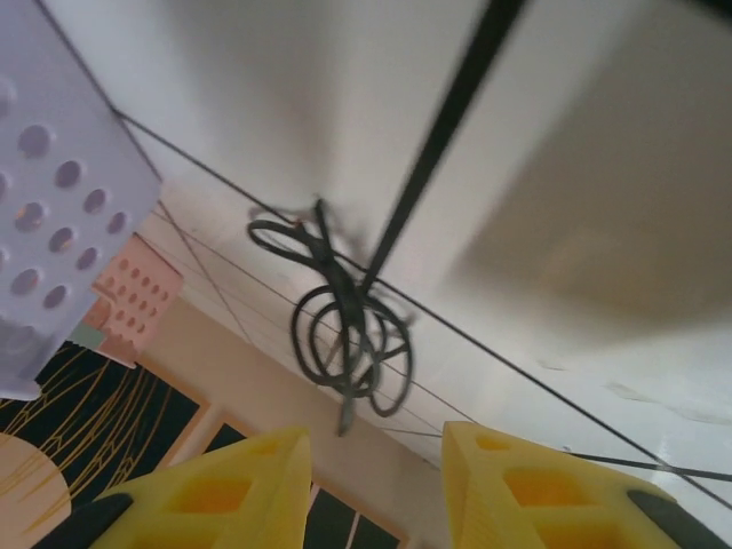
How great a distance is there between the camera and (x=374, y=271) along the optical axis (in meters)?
0.12

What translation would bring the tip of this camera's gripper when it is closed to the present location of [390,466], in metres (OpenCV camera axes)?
(0.035, 0.244, 0.580)

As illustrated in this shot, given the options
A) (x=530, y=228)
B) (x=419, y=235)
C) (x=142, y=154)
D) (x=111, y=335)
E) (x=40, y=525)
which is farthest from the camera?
(x=40, y=525)

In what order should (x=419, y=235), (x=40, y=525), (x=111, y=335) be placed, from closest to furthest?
1. (x=419, y=235)
2. (x=111, y=335)
3. (x=40, y=525)

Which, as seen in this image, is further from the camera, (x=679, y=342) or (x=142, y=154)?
(x=142, y=154)

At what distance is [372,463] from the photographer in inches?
26.35

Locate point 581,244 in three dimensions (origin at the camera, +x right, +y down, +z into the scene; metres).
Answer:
(0.032, -0.005, 0.068)

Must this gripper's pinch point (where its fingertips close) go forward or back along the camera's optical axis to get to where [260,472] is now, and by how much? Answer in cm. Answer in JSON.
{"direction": "back", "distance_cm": 2.3}

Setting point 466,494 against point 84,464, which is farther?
point 84,464

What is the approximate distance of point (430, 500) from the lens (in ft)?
2.20

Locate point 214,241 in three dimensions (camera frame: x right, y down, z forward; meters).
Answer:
(-0.069, -0.017, 0.206)

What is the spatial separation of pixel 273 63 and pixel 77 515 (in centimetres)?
7.2

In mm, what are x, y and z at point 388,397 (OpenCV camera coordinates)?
(16, 83, 316)

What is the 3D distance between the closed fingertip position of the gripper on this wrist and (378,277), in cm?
4.9

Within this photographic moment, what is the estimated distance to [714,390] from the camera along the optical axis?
0.08m

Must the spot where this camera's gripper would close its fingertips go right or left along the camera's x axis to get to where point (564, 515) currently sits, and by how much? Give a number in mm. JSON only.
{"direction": "right", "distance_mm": 24}

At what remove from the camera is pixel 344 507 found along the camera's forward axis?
64.9 cm

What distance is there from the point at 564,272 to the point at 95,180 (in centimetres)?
13.2

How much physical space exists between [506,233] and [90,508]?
0.07m

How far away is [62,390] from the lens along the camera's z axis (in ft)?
2.11

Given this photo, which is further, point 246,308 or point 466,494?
point 246,308

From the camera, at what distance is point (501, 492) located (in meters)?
0.06

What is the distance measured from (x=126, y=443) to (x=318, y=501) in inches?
11.23

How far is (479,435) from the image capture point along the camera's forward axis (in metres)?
0.08

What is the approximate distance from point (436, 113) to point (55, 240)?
121 millimetres

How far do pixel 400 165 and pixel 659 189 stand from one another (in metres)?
0.04

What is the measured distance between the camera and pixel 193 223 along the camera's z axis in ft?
0.65
